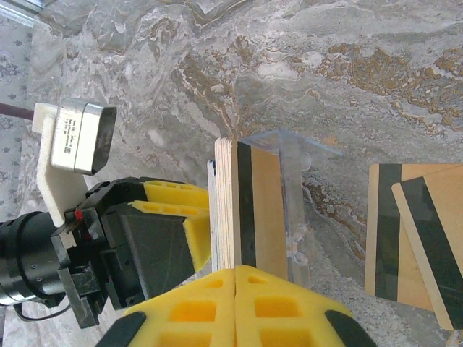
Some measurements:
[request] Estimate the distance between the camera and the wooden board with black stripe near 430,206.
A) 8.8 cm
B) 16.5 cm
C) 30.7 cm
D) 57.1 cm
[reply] B) 16.5 cm
